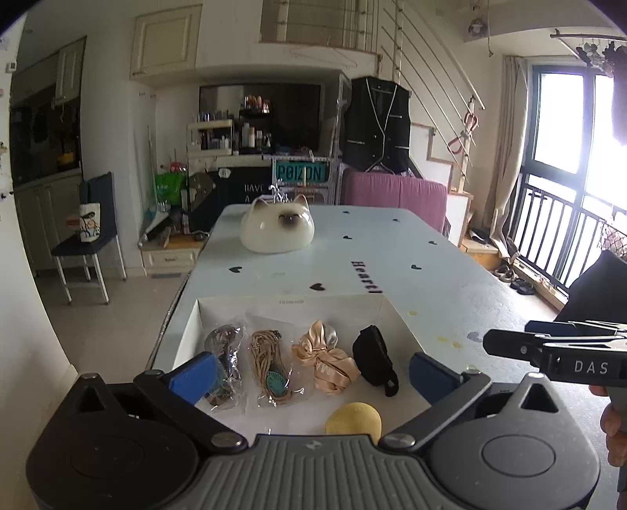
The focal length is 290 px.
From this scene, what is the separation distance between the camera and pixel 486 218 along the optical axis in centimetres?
259.7

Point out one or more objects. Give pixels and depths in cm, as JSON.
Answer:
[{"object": "peach satin scrunchie", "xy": [325, 353], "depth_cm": 32.4}, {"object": "yellow sponge", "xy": [354, 420], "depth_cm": 23.7}, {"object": "worktop", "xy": [392, 255], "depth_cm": 68.3}, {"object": "shallow white box", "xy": [195, 325], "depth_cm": 35.9}]

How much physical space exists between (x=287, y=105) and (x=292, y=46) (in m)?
0.61

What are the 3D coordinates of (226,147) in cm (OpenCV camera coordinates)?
(-58.7, -94.7, 179.4)

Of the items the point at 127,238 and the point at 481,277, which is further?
the point at 127,238

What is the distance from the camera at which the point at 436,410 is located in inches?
2.64

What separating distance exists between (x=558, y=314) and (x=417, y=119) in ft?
5.14

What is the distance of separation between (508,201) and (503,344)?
3.01 metres

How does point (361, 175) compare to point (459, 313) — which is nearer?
point (459, 313)

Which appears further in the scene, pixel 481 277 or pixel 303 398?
pixel 481 277

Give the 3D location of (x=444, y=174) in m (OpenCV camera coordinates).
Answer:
(1.018, -0.849, 1.965)

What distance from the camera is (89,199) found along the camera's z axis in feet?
4.34

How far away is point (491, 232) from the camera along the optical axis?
8.157 ft

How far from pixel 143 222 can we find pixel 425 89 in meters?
2.31

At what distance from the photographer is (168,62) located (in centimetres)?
128.9

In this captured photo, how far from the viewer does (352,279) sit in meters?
0.56

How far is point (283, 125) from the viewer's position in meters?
2.04

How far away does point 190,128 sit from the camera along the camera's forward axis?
1666mm
